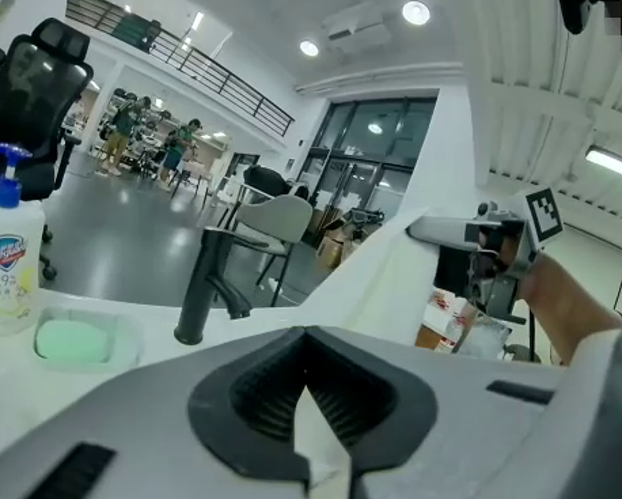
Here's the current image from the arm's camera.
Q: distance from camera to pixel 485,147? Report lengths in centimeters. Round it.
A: I'd estimate 199 centimeters.
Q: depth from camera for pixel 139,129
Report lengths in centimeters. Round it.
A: Roughly 364 centimeters from the viewpoint.
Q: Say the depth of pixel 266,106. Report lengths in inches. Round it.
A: Somewhere near 221 inches.
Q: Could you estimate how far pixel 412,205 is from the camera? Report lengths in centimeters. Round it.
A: 370 centimeters, roughly.
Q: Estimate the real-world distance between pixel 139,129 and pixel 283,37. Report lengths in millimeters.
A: It's about 4621 millimeters.
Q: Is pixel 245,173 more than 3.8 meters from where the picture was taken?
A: no
